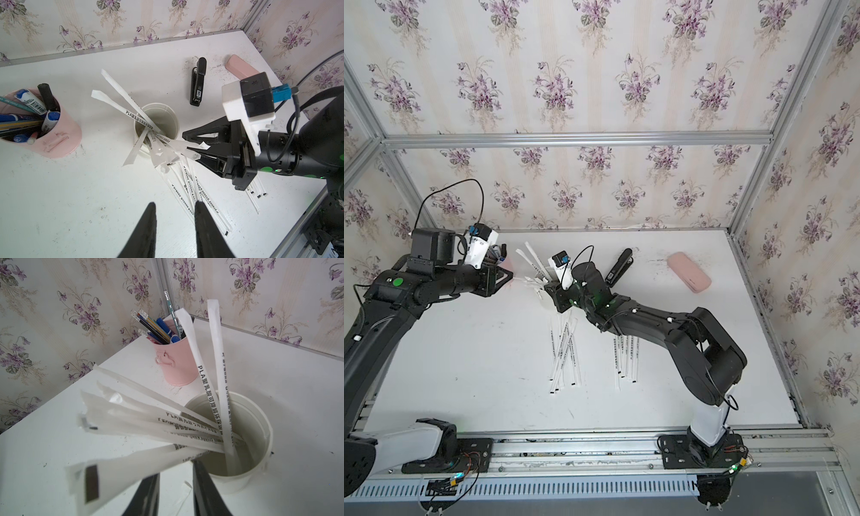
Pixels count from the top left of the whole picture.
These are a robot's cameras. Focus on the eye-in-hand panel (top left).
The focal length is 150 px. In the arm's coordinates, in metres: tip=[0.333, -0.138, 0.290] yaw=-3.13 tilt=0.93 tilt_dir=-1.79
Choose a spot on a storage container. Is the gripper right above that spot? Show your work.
Storage container: at (156, 106)
Spot straight below the gripper: (145, 201)
Error right in the image ≈ -0.001 m
Error up in the image ≈ 0.177 m
Image right, in the arm's axes = (cos(yaw), sin(yaw)) = (cos(-3.13), sin(-3.13)) = (-1.000, -0.012)
Image up, in the arm's axes = (-sin(yaw), cos(yaw)) = (0.012, -1.000)
Move = error right × image right + error up × image up = -0.001 × (-1.000, -0.012) + 0.177 × (0.012, -1.000) = (0.003, -0.177) m
Target = tip + move = (0.333, -0.138) + (0.003, -0.177) = (0.336, -0.315) m
Distance to move = √(0.003² + (-0.177)²) = 0.177 m
Lined up (within 0.02 m)? 0.177 ≥ 0.02, so no
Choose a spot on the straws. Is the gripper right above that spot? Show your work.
Straws: at (129, 113)
Spot straight below the gripper: (145, 201)
Error right in the image ≈ -0.050 m
Error up in the image ≈ 0.135 m
Image right, in the arm's axes = (cos(yaw), sin(yaw)) = (cos(-3.13), sin(-3.13)) = (-1.000, -0.012)
Image up, in the arm's axes = (-sin(yaw), cos(yaw)) = (0.012, -1.000)
Move = error right × image right + error up × image up = -0.050 × (-1.000, -0.012) + 0.135 × (0.012, -1.000) = (0.052, -0.134) m
Target = tip + move = (0.333, -0.138) + (0.052, -0.134) = (0.385, -0.272) m
Distance to move = √(0.052² + (-0.134)²) = 0.144 m
Lined up (within 0.02 m)? 0.144 ≥ 0.02, so no
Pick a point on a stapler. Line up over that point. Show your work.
Stapler: at (197, 87)
Spot straight below the gripper: (145, 201)
Error right in the image ≈ 0.131 m
Error up in the image ≈ 0.302 m
Image right, in the arm's axes = (cos(yaw), sin(yaw)) = (cos(-3.13), sin(-3.13)) = (-1.000, -0.012)
Image up, in the arm's axes = (-sin(yaw), cos(yaw)) = (0.012, -1.000)
Move = error right × image right + error up × image up = 0.131 × (-1.000, -0.012) + 0.302 × (0.012, -1.000) = (-0.127, -0.304) m
Target = tip + move = (0.333, -0.138) + (-0.127, -0.304) = (0.206, -0.442) m
Distance to move = √((-0.127)² + (-0.304)²) = 0.329 m
Lined up before moving (within 0.02 m)? 0.329 ≥ 0.02, so no
